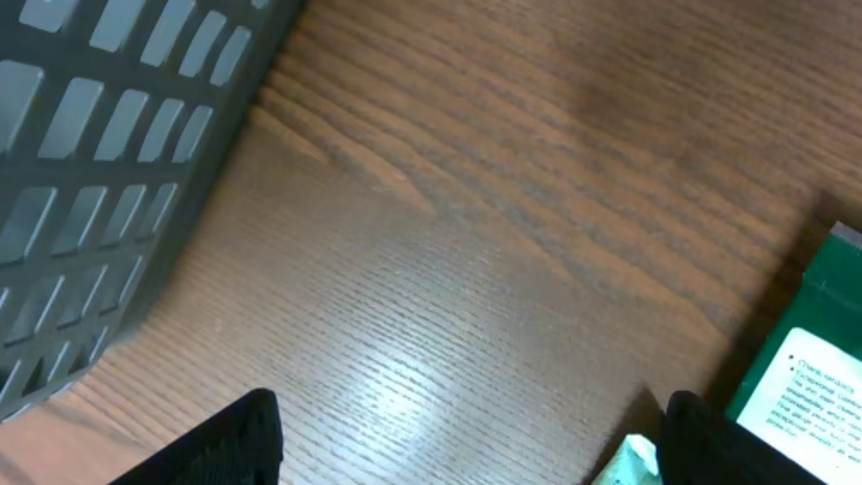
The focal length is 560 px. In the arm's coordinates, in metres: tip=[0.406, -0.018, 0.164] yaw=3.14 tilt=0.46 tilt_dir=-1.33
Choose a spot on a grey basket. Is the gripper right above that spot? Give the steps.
Grey basket: at (101, 21)
Spot straight below the gripper: (505, 292)
Offset right in the image ≈ -0.109 m
Offset up in the image ≈ 0.090 m
Image right, in the arm's axes = (cos(yaw), sin(yaw)) = (cos(3.14), sin(3.14)) = (-1.000, 0.002)
Image up, in the arm's axes = (-sin(yaw), cos(yaw)) = (-0.002, -1.000)
Move = offset right × image right + offset up × image up = -0.109 × (-1.000, 0.002) + 0.090 × (-0.002, -1.000) = (0.109, -0.090) m
New position = tip + move = (0.406, -0.018) + (0.109, -0.090) = (0.515, -0.108) m
Length of the move = √(0.109² + (-0.090)²) = 0.141 m
Lined up (within 0.02 m)? 0.141 ≥ 0.02, so no
